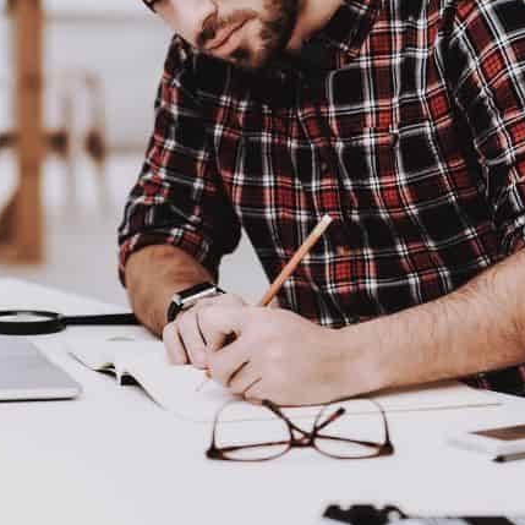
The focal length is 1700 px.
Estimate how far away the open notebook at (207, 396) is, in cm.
147.4
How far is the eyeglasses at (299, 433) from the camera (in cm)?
131.2
